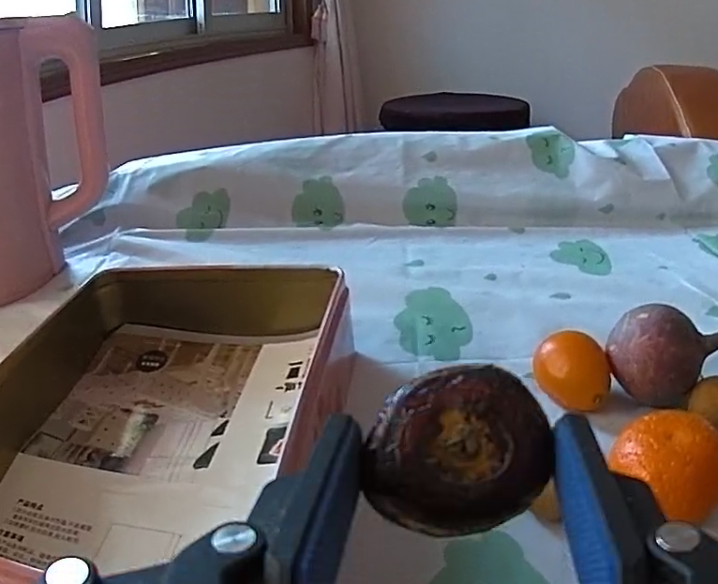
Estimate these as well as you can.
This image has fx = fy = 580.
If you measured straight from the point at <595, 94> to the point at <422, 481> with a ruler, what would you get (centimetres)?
257.6 centimeters.
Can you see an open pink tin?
Yes.
